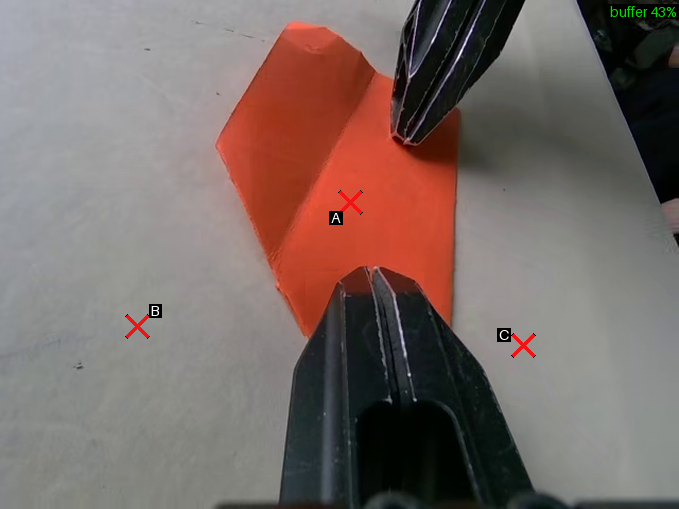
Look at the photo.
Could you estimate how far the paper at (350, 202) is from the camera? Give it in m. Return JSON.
{"answer_m": 0.117}
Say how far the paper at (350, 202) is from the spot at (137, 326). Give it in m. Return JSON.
{"answer_m": 0.062}
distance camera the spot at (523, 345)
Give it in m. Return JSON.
{"answer_m": 0.110}
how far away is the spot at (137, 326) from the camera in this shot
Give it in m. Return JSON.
{"answer_m": 0.085}
